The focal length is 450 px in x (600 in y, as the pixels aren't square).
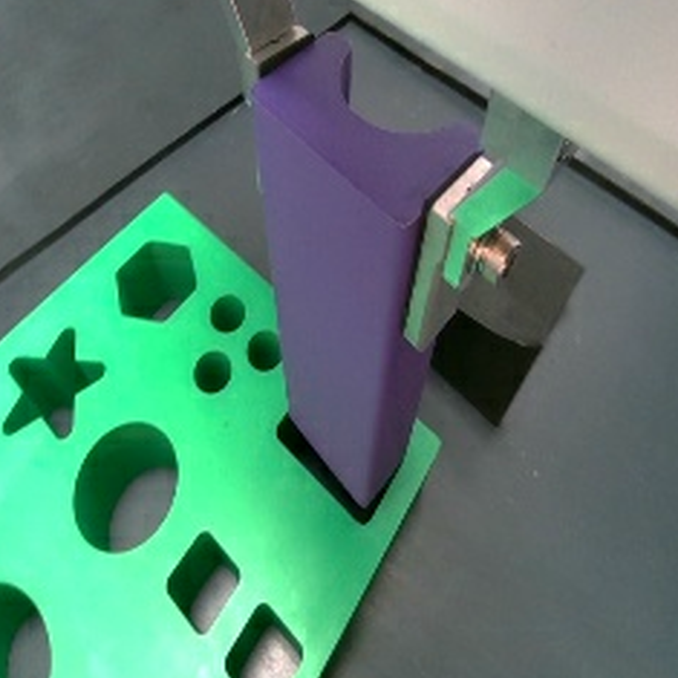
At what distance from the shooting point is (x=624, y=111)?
2.39 inches

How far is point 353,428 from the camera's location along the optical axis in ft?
0.61

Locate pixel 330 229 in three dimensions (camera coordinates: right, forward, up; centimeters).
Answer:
(-0.3, 13.0, 2.4)

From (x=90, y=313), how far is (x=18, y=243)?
127 mm

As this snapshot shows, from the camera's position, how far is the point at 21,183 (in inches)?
13.27

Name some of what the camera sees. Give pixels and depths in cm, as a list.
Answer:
- fixture [500,350]: 27.0 cm
- green board [134,437]: 25.1 cm

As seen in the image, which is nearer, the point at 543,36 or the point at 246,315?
the point at 543,36

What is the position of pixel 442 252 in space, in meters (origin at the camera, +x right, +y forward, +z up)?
(0.025, 0.110, 0.016)

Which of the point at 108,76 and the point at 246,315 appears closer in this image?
the point at 246,315

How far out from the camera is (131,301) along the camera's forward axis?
12.02 inches

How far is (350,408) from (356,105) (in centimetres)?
33.6

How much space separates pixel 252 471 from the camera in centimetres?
23.4

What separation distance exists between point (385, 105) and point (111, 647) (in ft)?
1.33

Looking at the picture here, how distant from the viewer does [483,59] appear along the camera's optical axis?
0.235 ft

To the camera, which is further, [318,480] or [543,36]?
[318,480]

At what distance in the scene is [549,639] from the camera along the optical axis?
25.4cm

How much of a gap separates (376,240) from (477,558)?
20.6cm

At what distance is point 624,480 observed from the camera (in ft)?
0.97
